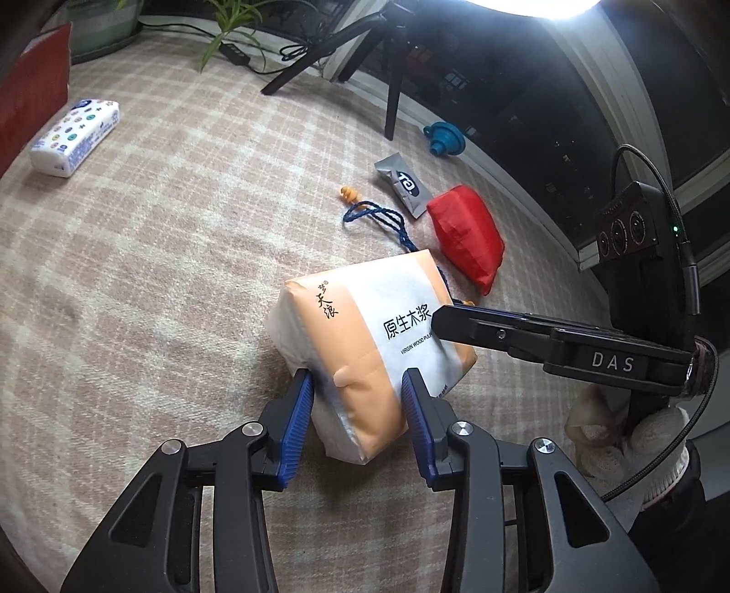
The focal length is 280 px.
Q1. distance from camera to the spot at pixel x=552, y=126?
A1. 38.3 cm

Q2. How far does the camera sit from the spot at pixel x=475, y=226?
A2. 25.1 cm

Q3. For the spot at pixel x=521, y=282 and the spot at pixel x=512, y=425, whose distance to the camera is larger?
A3. the spot at pixel x=521, y=282

